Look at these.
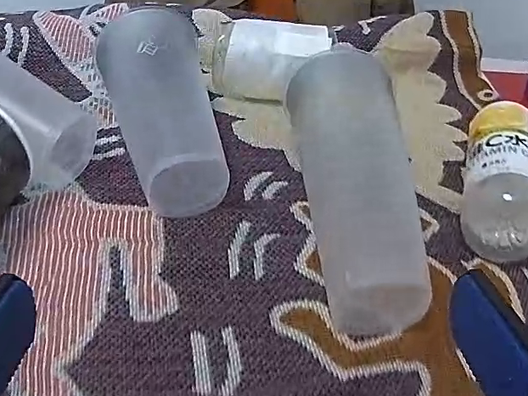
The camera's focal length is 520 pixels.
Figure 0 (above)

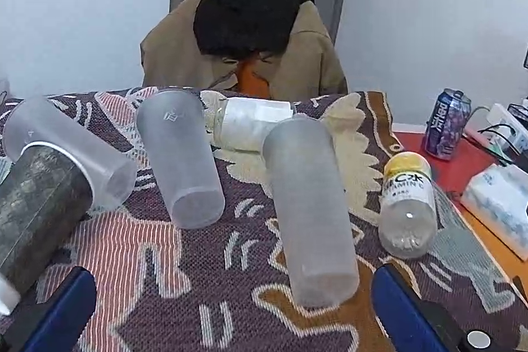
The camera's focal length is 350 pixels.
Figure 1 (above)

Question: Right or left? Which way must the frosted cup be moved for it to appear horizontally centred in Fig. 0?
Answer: right

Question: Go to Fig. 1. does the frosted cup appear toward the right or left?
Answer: left

